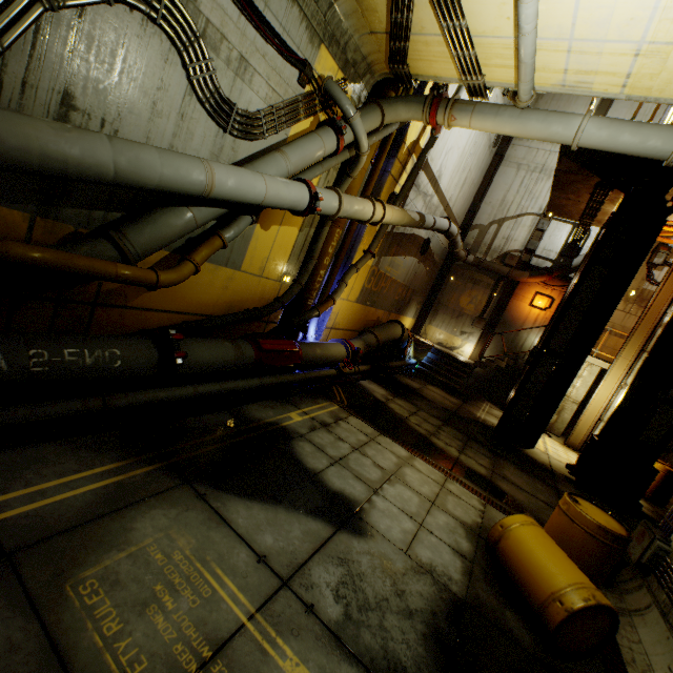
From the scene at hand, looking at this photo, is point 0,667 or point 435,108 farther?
point 435,108

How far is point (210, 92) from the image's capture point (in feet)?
16.3

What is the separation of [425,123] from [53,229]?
7.36 metres

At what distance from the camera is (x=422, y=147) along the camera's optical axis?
1096 centimetres

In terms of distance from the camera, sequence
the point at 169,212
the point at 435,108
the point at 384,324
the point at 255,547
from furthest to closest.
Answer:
the point at 384,324 > the point at 435,108 > the point at 169,212 > the point at 255,547

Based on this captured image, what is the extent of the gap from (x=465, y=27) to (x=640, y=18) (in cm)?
227

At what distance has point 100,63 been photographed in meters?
3.92

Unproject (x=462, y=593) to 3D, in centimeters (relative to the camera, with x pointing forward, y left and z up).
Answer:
(383, -143, -293)

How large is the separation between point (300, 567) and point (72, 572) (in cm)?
187

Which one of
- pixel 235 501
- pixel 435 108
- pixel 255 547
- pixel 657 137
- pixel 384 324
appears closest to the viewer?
pixel 255 547

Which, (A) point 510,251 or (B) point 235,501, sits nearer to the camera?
(B) point 235,501

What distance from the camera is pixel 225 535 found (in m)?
3.30

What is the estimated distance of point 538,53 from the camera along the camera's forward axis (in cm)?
538

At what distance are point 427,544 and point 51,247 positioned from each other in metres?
5.86

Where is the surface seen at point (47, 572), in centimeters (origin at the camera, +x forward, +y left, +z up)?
(242, 208, -170)

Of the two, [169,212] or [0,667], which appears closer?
[0,667]

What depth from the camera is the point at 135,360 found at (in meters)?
4.56

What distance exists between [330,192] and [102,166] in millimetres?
4010

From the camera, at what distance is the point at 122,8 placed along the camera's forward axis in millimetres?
3873

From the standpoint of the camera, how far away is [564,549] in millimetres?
4367

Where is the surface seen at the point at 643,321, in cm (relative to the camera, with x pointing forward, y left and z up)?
(1251, -1139, 57)

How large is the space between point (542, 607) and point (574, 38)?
24.4ft

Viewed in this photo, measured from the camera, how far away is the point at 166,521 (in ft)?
10.5
